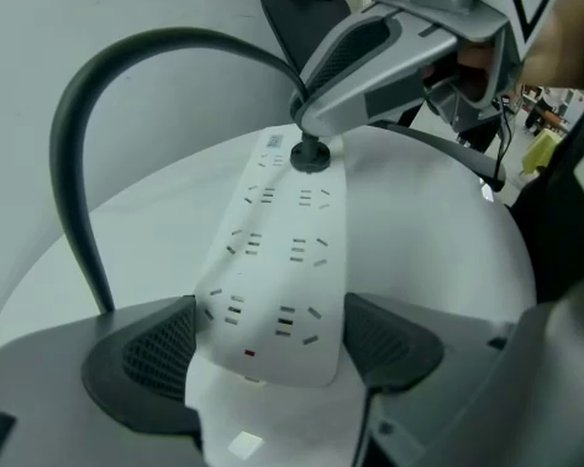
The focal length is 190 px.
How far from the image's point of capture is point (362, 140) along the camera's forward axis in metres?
0.232

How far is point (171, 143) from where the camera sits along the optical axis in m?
0.303

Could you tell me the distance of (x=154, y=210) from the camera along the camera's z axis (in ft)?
0.611

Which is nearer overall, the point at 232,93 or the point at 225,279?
the point at 225,279

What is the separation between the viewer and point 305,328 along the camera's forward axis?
10.0 cm

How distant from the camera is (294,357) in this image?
0.091m

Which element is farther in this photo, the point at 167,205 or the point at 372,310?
the point at 167,205

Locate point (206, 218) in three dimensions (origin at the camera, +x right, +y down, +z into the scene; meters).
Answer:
(-0.085, -0.014, 0.173)

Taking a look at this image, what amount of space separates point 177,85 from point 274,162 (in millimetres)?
293

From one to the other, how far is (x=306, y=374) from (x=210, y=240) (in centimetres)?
12.7

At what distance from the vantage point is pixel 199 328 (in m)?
0.119

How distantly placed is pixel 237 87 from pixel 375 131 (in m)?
0.365

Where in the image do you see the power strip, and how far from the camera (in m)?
(278, 258), 0.131 m

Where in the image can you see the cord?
(68, 142)

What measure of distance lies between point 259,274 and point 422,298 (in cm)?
11.8

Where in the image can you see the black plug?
[309,153]

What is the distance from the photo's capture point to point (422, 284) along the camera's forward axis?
12.6 cm

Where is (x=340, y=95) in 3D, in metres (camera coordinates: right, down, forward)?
(0.029, -0.076, 0.086)

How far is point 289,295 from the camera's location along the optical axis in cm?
11.5

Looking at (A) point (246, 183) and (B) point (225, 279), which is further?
(A) point (246, 183)
